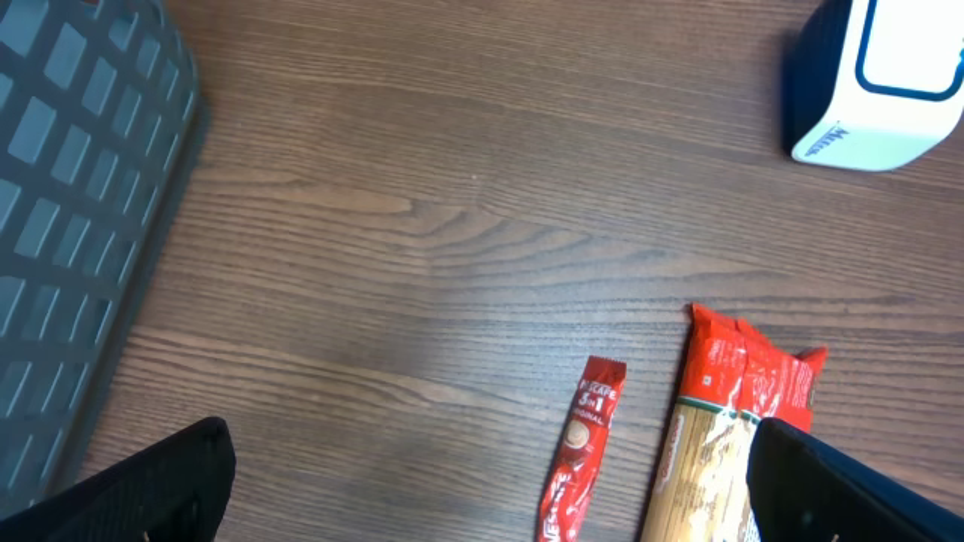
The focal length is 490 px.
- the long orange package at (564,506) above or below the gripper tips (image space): below
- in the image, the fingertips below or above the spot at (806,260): below
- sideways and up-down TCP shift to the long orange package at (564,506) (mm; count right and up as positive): [+50, -193]
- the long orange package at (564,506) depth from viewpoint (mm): 305
